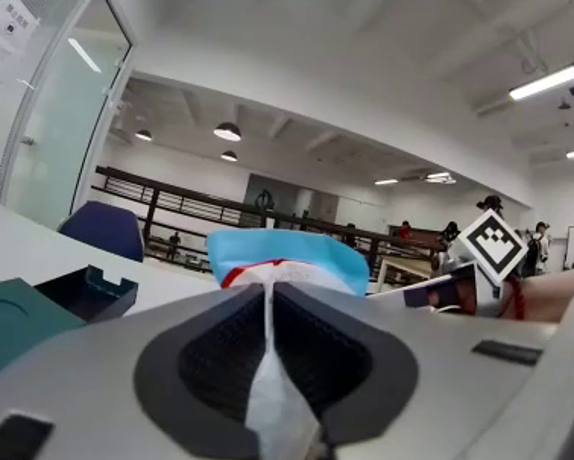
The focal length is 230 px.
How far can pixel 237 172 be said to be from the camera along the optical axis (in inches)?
178.63

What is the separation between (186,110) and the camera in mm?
4003

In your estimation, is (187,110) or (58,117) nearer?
(58,117)

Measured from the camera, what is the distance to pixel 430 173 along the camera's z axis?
479.4cm

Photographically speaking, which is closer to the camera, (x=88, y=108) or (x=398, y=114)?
(x=88, y=108)

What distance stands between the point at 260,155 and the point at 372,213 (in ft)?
9.565

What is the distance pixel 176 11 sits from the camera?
171.6 centimetres

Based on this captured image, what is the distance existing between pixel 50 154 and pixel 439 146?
15.002 feet

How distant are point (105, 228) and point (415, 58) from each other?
403.1 centimetres

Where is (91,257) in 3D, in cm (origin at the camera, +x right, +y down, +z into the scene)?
(-55.9, 11.2, 54.5)

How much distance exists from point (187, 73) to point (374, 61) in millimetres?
2441

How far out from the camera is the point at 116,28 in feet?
3.880

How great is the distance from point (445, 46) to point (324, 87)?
1.842 metres

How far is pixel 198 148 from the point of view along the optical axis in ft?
13.905

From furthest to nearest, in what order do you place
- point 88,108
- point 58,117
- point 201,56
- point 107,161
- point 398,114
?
point 107,161
point 398,114
point 201,56
point 88,108
point 58,117

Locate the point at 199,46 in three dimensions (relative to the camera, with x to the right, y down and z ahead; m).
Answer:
(-0.964, -2.045, 1.903)

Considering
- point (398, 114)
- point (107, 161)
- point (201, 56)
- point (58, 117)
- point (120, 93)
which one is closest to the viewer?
point (58, 117)

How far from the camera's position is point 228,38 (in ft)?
6.456

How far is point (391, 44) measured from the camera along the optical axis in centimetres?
238.3

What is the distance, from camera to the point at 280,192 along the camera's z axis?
4.767 meters

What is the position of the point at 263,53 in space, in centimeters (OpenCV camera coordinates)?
(-22.9, -201.1, 211.0)

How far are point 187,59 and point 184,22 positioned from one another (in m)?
0.568

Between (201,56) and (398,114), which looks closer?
(201,56)
